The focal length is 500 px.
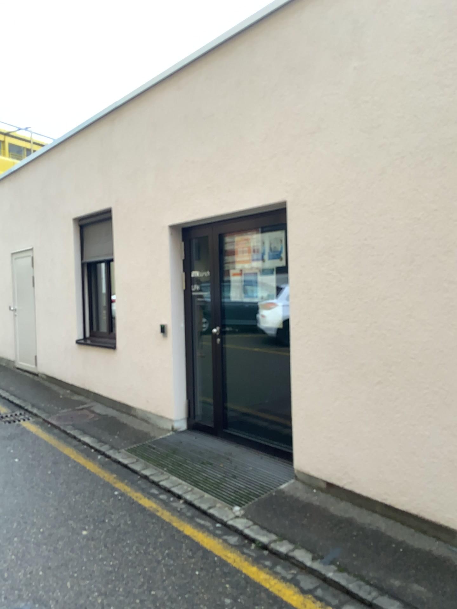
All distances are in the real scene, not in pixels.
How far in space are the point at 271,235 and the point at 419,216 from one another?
4.95 feet

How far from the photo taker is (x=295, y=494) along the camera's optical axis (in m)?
3.69

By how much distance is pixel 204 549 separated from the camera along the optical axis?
309 cm

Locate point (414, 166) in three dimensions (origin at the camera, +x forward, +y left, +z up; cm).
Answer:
(306, -114, 80)

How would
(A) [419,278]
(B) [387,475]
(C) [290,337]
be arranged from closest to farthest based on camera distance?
(A) [419,278], (B) [387,475], (C) [290,337]

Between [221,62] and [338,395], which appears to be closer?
[338,395]

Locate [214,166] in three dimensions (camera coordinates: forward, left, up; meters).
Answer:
(4.55, 0.12, 1.20)

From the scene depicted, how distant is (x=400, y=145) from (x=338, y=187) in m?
0.52

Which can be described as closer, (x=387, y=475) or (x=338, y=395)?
(x=387, y=475)

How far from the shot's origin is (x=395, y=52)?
3.12 m

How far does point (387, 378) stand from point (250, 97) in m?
2.52

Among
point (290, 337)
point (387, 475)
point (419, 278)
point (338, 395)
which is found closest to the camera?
point (419, 278)

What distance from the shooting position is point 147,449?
4816 mm

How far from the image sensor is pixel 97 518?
3.46m

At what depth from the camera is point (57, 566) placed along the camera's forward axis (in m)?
2.88

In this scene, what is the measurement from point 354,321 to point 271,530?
149cm

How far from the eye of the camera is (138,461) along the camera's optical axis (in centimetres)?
450

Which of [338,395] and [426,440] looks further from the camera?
[338,395]

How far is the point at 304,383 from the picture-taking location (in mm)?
3816

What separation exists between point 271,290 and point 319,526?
1.91 meters

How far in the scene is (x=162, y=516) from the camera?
3494 millimetres

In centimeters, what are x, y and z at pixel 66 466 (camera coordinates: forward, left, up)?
(441, 142, -149)

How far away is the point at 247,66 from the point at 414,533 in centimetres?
368
